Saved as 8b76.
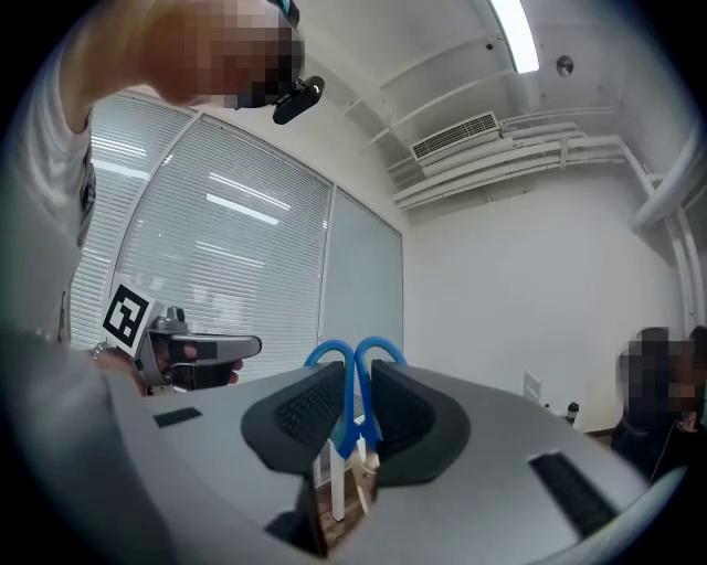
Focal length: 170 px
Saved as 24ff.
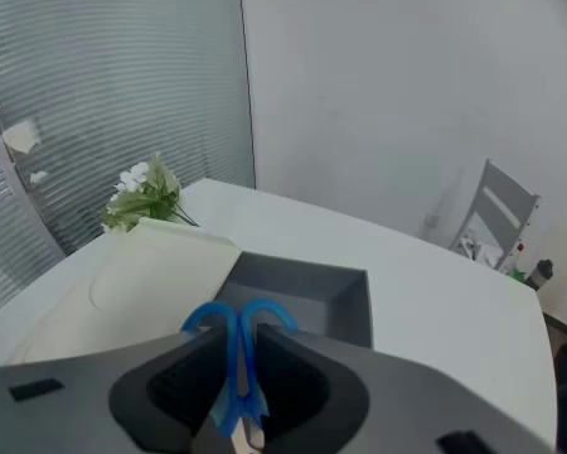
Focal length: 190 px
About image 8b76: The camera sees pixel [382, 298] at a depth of 1.535 meters.
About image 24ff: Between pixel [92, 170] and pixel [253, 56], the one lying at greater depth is pixel [253, 56].
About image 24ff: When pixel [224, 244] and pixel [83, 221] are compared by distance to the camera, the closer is pixel [224, 244].
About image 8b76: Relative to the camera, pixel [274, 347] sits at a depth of 0.802 meters.
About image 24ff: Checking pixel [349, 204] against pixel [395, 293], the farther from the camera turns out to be pixel [349, 204].
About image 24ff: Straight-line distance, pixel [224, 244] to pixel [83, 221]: 0.624 meters.
